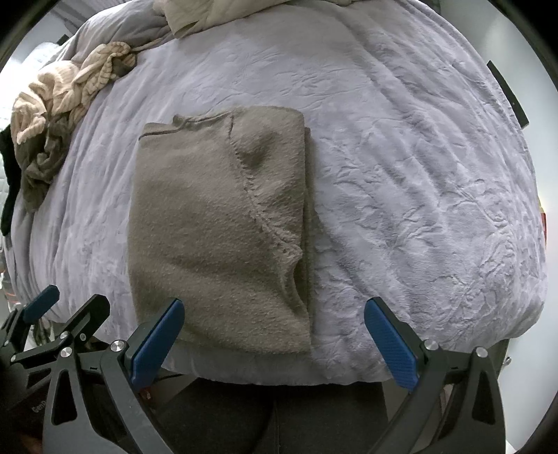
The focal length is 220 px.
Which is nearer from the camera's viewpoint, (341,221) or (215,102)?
(341,221)

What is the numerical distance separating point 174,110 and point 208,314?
12.81 inches

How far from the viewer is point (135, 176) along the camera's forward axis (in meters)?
0.230

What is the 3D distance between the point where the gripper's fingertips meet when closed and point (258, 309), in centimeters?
8.0

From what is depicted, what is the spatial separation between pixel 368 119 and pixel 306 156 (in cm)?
10.9

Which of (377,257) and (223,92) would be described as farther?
(223,92)

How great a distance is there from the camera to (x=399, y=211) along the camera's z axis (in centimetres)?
20.8

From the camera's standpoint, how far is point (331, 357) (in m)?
0.208

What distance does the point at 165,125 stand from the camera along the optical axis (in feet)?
0.869

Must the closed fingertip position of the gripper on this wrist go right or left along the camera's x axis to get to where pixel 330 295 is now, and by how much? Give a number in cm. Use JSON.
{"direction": "right", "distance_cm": 5.7}

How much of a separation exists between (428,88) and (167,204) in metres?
0.394

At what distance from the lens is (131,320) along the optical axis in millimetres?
259

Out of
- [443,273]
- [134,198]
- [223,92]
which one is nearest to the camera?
[443,273]

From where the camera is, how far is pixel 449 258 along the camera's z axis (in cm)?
17.9

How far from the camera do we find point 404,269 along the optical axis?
198mm

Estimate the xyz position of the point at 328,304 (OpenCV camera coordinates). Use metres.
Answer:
(0.056, 0.071, 0.213)

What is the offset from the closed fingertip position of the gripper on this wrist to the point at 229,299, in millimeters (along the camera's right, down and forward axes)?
(-46, 25, 72)

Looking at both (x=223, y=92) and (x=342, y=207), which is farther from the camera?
(x=223, y=92)

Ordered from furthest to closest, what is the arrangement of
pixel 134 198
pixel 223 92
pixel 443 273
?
pixel 223 92 > pixel 134 198 > pixel 443 273

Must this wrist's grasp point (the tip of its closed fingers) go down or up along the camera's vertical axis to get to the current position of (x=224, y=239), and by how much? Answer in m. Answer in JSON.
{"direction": "up", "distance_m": 0.034}

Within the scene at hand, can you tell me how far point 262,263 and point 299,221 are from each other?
52mm

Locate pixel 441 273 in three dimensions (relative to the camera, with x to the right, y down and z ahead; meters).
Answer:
(0.183, 0.040, 0.181)

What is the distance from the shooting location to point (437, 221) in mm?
192

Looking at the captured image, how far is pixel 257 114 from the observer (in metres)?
0.219

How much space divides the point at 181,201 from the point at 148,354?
17.5 centimetres

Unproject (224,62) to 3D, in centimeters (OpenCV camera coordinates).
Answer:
(-8.9, -31.0, 28.0)

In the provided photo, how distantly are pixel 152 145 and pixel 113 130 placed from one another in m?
0.223
